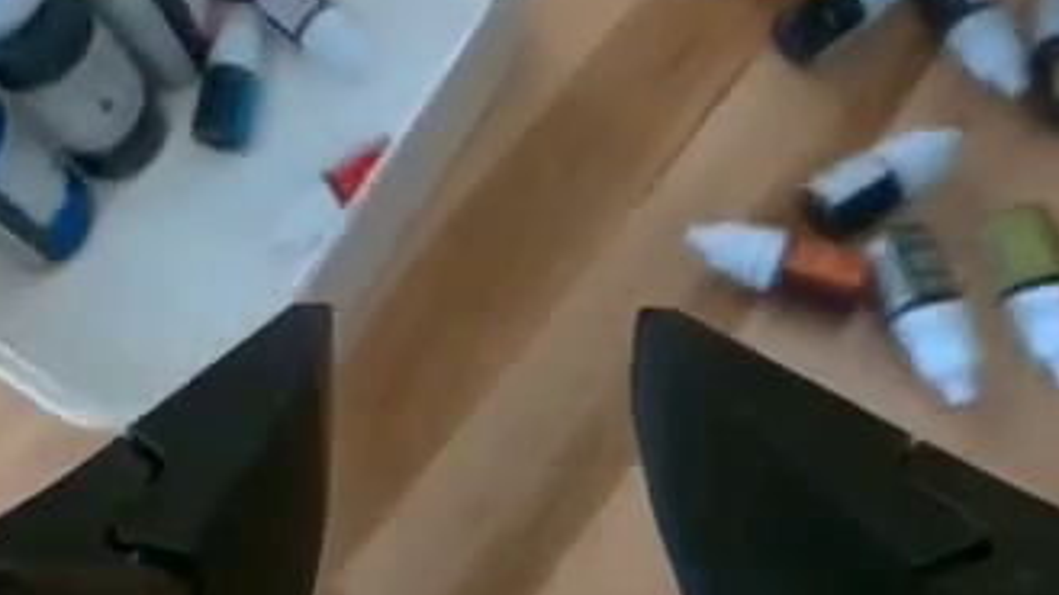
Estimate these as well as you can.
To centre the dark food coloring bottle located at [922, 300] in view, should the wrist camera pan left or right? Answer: right
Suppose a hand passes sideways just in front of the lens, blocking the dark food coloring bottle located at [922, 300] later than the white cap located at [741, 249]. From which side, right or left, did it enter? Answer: left
